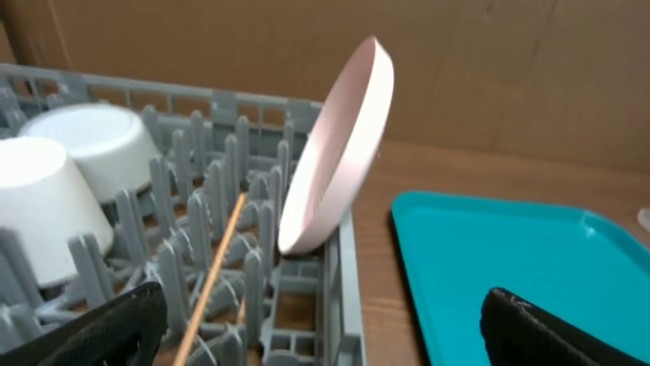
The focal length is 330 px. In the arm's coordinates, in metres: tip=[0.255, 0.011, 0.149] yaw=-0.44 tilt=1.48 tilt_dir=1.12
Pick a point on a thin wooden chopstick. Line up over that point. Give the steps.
Thin wooden chopstick: pixel (193, 328)
Where the gripper would land: below the picture
Gap right in the picture ~ -0.073 m
Gap up in the picture ~ 0.074 m
Picture right, in the arm's axes = (cos(yaw), sin(yaw)) = (cos(-0.44), sin(-0.44)) = (0.905, -0.426)
Picture up, in the arm's axes = (-sin(yaw), cos(yaw)) = (0.426, 0.905)
Move = gap right * picture right + gap up * picture up = -0.073 * (0.905, -0.426) + 0.074 * (0.426, 0.905) = (-0.035, 0.098) m
Goal = tip + move = (0.255, 0.011) + (-0.035, 0.098) = (0.220, 0.109) m
Length of the move = sqrt((-0.035)**2 + 0.098**2) = 0.104 m
Lined up to begin with (within 0.02 m)? 0.104 >= 0.02, so no
